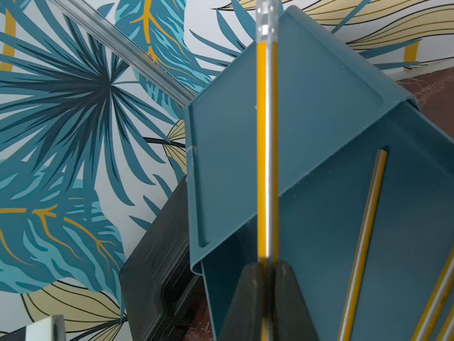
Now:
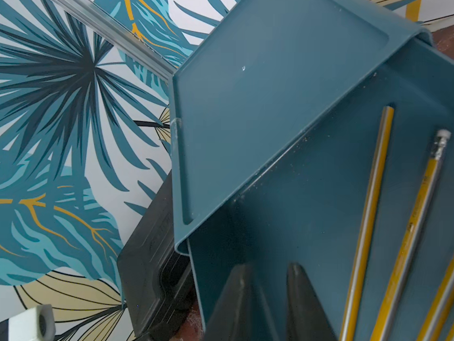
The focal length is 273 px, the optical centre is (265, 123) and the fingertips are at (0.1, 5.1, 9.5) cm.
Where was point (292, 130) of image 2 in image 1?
[299, 171]
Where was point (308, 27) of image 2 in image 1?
[315, 78]
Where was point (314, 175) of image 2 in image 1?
[316, 206]
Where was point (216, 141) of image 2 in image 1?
[230, 173]
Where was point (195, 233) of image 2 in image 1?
[208, 256]
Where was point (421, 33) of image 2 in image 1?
[409, 99]
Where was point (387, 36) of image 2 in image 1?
[381, 98]
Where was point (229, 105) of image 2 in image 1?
[242, 140]
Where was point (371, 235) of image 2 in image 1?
[364, 263]
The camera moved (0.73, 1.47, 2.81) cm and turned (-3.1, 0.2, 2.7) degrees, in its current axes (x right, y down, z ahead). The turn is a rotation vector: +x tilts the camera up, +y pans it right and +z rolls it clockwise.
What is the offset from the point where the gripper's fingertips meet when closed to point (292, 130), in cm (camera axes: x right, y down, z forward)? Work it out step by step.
Same point in image 1: (299, 171)
Lens distortion: small, but non-square pixels can throw off triangulation
Estimated depth: about 15.7 cm
Right of the camera = (x - centre x) * depth / focal length = (292 - 265) * 15.7 / 273 = 1.6 cm
Down from the camera = (y - centre y) * depth / focal length = (130 - 123) * 15.7 / 273 = 0.4 cm
Offset = (right, down, depth) - fingertips = (1.6, 0.4, 15.7) - (0.1, 5.1, 9.5) = (1.5, -4.7, 6.2) cm
If I closed now, would that point be between the fingertips? no
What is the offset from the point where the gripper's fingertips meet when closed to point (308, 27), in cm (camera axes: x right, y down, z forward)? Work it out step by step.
Same point in image 1: (315, 78)
Lens distortion: small, but non-square pixels can throw off triangulation
Estimated depth: about 19.9 cm
Right of the camera: about 3.1 cm
Down from the camera: about -6.5 cm
Offset = (right, down, depth) - fingertips = (3.1, -6.5, 19.9) - (0.1, 5.1, 9.5) = (3.0, -11.6, 10.4) cm
If I closed now, would that point be between the fingertips? no
